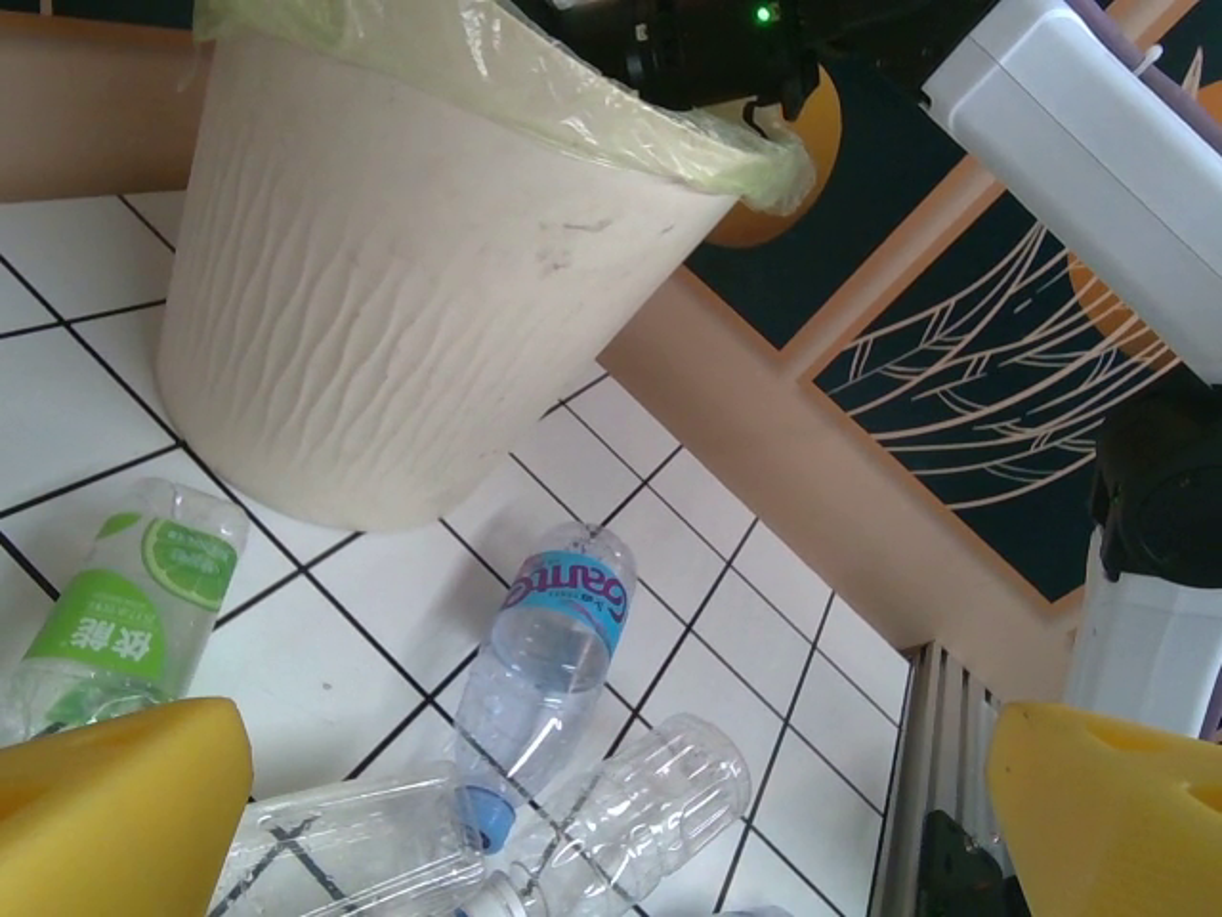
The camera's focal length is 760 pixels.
The distance from the camera to the green-labelled bottle at (x=134, y=612) comes out to 0.30 m.
The real width of the blue-labelled bottle at (x=554, y=631) is roughly 0.07 m.
The segment joining the blue-labelled bottle at (x=554, y=631) and the green-labelled bottle at (x=134, y=612) has a length of 0.19 m.
